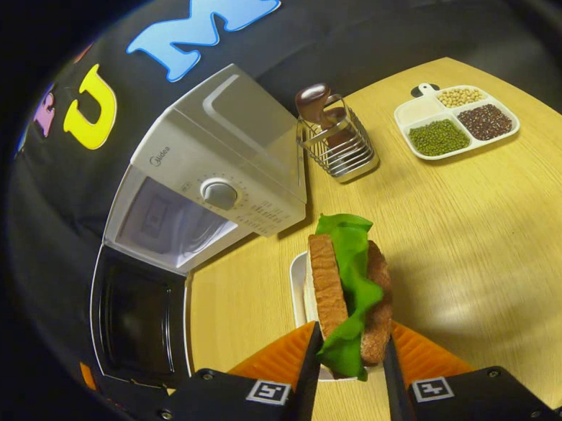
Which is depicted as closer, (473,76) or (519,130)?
(519,130)

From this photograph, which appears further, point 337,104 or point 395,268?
point 337,104

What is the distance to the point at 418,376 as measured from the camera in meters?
0.058

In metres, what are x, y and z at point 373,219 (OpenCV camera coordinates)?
(0.105, 0.011, 0.248)

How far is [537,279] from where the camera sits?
87mm

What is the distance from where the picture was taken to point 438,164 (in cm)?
21.4

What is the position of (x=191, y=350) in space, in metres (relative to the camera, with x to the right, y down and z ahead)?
(-0.242, 0.349, 0.413)

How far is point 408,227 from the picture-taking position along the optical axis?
20.9 centimetres

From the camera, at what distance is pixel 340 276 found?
0.120 meters

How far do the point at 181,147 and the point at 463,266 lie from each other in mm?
297

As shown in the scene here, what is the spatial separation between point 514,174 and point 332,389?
0.331 meters

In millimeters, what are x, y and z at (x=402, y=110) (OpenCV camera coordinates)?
(165, -173, 276)

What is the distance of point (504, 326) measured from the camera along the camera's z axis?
0.303ft

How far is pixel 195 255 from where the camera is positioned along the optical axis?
1.587ft

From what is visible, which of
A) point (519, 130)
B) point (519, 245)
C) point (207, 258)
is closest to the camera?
point (519, 245)

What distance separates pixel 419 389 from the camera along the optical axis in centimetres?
4.5

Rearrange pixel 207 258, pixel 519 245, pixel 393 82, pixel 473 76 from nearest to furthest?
pixel 519 245, pixel 473 76, pixel 393 82, pixel 207 258

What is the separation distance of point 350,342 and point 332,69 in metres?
0.538

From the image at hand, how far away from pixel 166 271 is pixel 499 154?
658 mm

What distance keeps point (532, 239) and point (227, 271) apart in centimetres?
46.9

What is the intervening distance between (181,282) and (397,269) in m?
0.504

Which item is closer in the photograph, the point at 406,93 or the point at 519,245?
the point at 519,245

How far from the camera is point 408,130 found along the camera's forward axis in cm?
25.5
